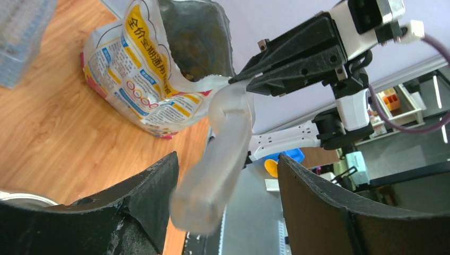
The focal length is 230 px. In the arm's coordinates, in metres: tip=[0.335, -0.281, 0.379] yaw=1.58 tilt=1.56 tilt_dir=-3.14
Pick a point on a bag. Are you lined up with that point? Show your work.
Bag: pixel (133, 65)
Going straight down, the gripper lands at: (227, 156)
Error right in the picture ≈ -0.023 m
Error up in the picture ≈ 0.250 m
Picture right, in the arm's axes = (cos(yaw), sin(yaw)) = (cos(1.58), sin(1.58)) = (-0.009, 1.000)
Picture up, in the arm's axes = (-sin(yaw), cos(yaw)) = (-1.000, -0.009)
Move = error right × picture right + error up × picture up = -0.023 × (-0.009, 1.000) + 0.250 × (-1.000, -0.009) = (-0.250, -0.025) m
Goal = tip + move = (0.335, -0.281) + (-0.250, -0.025) = (0.085, -0.306) m
Distance to move = √((-0.250)² + (-0.025)²) = 0.251 m
Lined up (within 0.02 m)? 0.251 ≥ 0.02, so no
